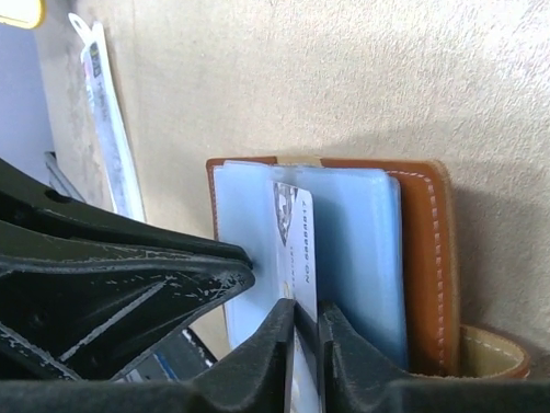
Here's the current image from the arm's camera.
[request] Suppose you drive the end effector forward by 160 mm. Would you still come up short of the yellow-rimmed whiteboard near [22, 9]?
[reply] yep
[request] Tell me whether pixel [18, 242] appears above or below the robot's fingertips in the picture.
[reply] above
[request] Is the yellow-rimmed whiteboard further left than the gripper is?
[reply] yep
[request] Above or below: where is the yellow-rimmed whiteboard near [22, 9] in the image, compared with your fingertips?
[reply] above
